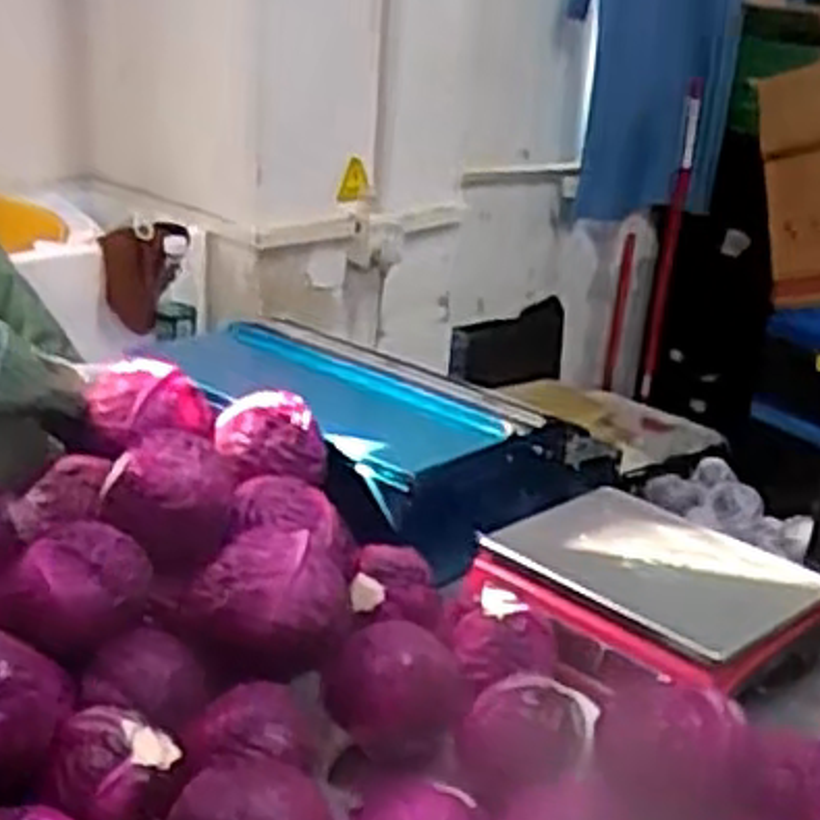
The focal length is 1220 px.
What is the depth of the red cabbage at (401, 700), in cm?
110.4
